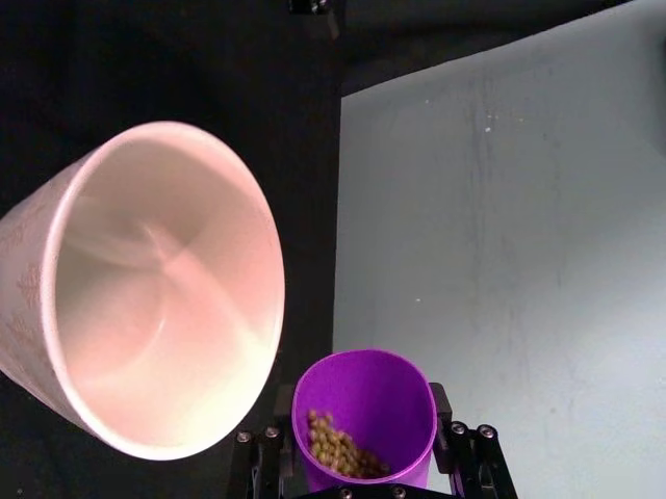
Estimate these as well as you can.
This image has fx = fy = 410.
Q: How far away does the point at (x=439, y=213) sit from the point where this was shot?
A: Roughly 0.771 m
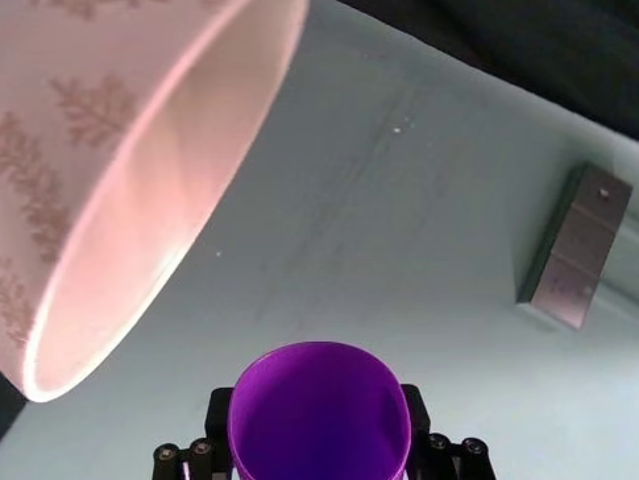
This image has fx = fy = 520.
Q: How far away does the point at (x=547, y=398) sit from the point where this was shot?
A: Roughly 0.809 m
